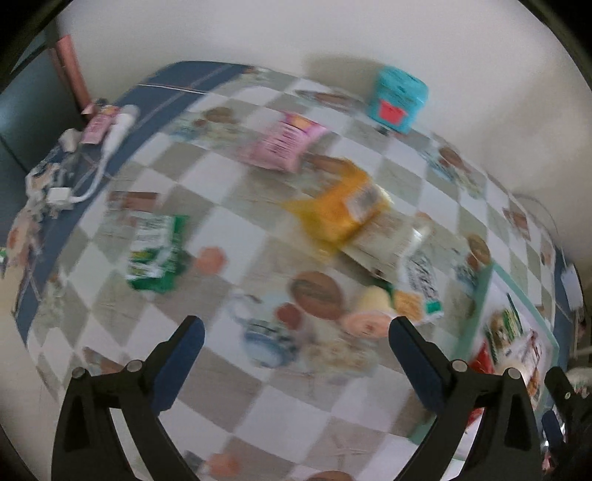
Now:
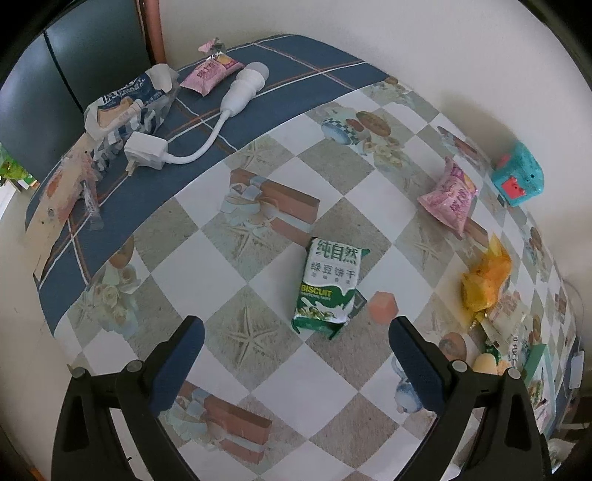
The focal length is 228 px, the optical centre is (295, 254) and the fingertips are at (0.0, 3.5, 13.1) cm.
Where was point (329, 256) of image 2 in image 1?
[148, 228]
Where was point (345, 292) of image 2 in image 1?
[156, 250]
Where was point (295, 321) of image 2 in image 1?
[134, 284]
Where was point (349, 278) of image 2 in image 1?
[159, 239]
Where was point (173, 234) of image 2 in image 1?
[78, 249]
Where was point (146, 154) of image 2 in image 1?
[59, 201]
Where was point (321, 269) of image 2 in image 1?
[140, 238]
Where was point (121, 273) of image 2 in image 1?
[54, 285]
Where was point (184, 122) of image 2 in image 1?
[86, 169]
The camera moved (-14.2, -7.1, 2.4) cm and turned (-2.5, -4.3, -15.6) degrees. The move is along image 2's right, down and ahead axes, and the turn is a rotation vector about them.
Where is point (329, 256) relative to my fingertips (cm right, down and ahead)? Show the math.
Same point in image 1: (148, 228)
Lens distortion: too large to triangulate
Depth by eye ≈ 17.1 cm
Right of the camera = (x − centre x) × depth / focal length = (329 − 295) × 17.1 / 228 = 2.6 cm
Down from the camera = (y − centre y) × depth / focal length = (256 − 254) × 17.1 / 228 = 0.2 cm
From the fingertips = (right, down, depth) − fingertips = (2.6, 0.2, 17.1) − (0.0, 3.5, 13.1) = (2.6, -3.3, 4.0) cm
Between the fingers? no
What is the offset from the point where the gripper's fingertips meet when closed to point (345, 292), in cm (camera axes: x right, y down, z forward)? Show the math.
Same point in image 1: (156, 250)
Lens distortion: too large to triangulate
Depth by eye ≈ 16.3 cm
Right of the camera ≈ 3.7 cm
Down from the camera ≈ 2.8 cm
From the fingertips = (right, down, depth) − fingertips = (3.7, 2.8, 16.3) − (0.0, 3.5, 13.1) = (3.7, -0.7, 3.2) cm
Between the fingers? no
